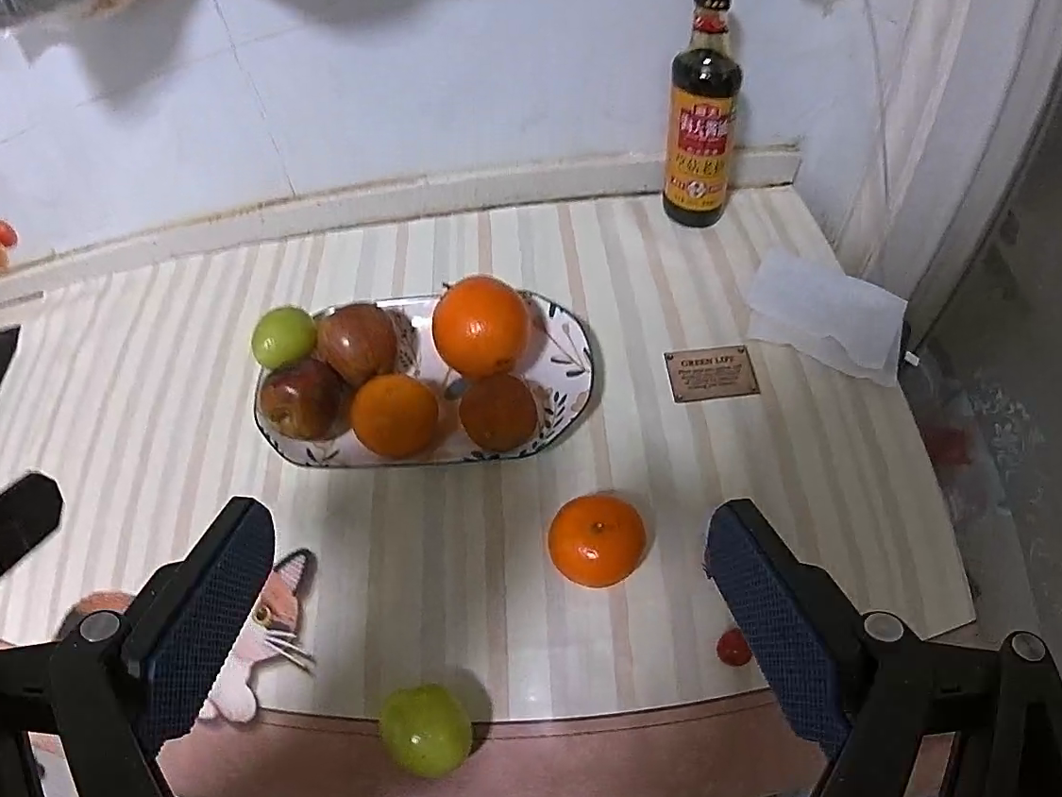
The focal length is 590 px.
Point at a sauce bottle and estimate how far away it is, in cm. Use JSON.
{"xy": [705, 74], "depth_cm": 42.8}
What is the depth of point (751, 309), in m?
0.49
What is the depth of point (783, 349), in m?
0.46
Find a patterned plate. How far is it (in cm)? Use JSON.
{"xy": [558, 364], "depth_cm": 46.6}
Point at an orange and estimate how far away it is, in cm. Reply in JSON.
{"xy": [595, 543], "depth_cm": 34.0}
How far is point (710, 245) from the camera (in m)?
0.54
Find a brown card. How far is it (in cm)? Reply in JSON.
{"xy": [699, 372], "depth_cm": 45.7}
